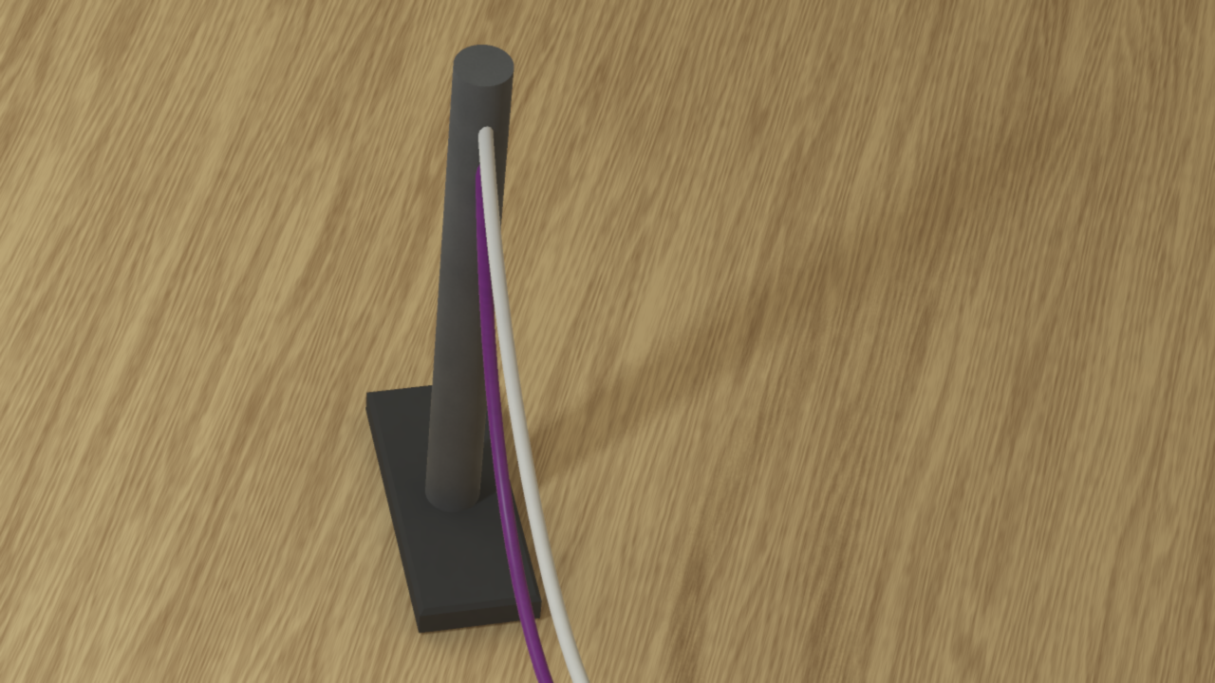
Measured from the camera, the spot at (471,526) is 1.6 m away.
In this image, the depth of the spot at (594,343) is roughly 1.7 m.
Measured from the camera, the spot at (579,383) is 1.7 m away.
